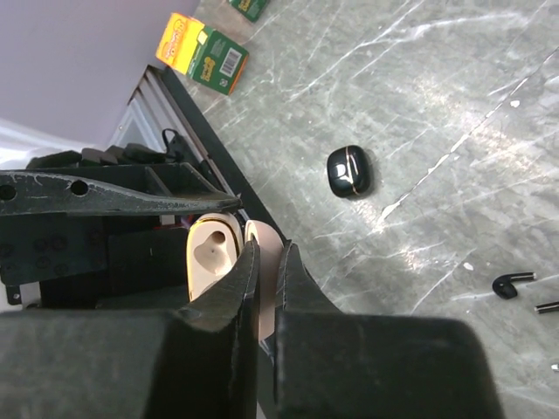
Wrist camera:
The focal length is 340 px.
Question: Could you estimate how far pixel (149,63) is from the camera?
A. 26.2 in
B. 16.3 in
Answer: A. 26.2 in

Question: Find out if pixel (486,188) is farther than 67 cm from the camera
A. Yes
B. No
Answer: B. No

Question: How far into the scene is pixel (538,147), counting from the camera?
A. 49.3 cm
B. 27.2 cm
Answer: B. 27.2 cm

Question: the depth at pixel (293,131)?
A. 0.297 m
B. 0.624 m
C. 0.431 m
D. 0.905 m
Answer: C. 0.431 m

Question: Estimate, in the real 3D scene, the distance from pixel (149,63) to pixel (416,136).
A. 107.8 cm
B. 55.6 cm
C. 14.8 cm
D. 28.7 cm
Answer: B. 55.6 cm

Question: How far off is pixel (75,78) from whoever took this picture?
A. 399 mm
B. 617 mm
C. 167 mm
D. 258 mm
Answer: B. 617 mm

